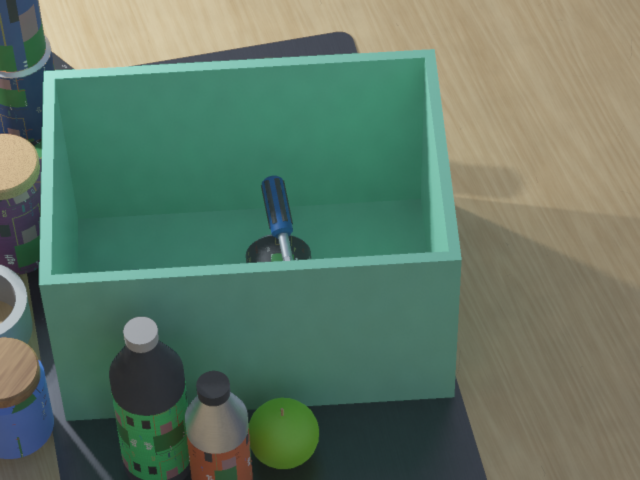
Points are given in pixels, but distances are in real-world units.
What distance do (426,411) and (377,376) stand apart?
0.07 meters

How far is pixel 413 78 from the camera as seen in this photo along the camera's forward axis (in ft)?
7.08

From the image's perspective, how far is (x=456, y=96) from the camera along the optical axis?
2.40 m

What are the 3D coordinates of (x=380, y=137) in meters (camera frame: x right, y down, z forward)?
(0.061, -0.104, 2.226)

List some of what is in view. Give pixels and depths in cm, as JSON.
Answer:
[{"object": "screwdriver", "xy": [278, 212], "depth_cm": 217.8}]

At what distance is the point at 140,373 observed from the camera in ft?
6.46

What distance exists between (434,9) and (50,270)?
2.253 feet

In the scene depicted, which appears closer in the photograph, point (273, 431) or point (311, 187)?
point (273, 431)

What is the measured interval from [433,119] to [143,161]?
0.32m

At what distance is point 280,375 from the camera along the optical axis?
210.8 centimetres

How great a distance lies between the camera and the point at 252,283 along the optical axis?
1991mm

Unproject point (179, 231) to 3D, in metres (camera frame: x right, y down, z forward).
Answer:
(-0.146, -0.009, 2.286)

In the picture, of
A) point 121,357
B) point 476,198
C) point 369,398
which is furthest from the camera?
point 476,198

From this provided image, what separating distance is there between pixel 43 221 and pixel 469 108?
0.57 metres

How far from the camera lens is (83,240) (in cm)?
228.1

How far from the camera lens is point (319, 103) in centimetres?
217.9

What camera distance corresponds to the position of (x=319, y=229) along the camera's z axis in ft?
7.49

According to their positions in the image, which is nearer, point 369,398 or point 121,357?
point 121,357
